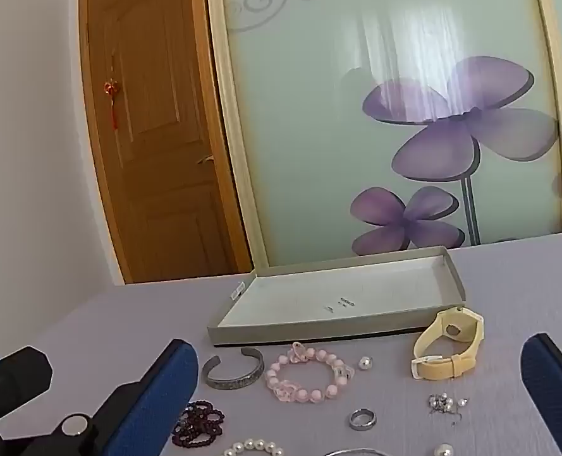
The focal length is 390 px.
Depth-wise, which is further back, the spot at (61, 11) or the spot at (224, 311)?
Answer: spot at (61, 11)
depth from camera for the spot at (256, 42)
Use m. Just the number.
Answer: 0.90
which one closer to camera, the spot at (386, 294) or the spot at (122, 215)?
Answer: spot at (386, 294)
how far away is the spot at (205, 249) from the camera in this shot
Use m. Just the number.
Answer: 1.70
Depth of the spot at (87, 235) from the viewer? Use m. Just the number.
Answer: 1.87
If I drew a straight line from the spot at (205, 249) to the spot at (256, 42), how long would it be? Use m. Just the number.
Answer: 1.01
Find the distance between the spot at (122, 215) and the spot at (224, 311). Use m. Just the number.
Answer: 1.56
